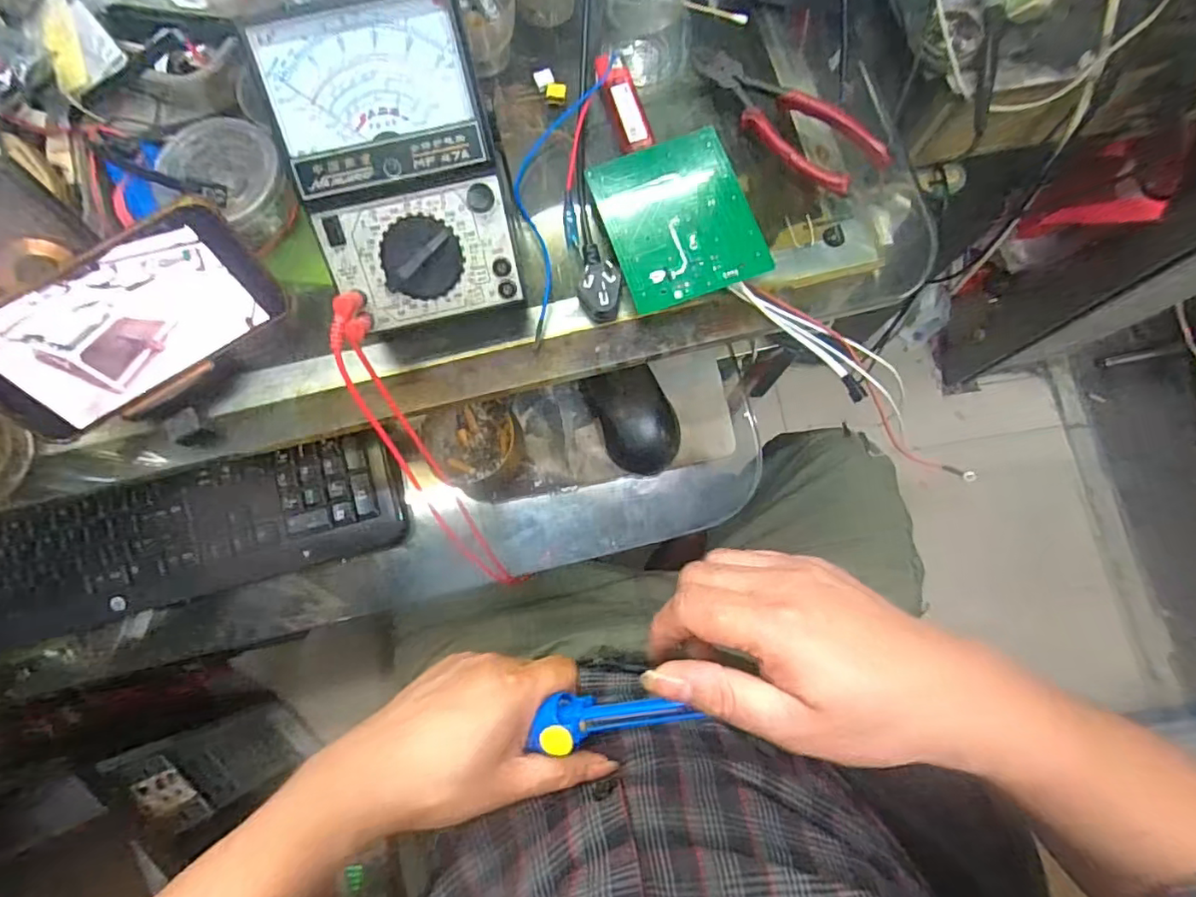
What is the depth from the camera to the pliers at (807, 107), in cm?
40.9
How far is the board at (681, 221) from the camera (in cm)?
38.3
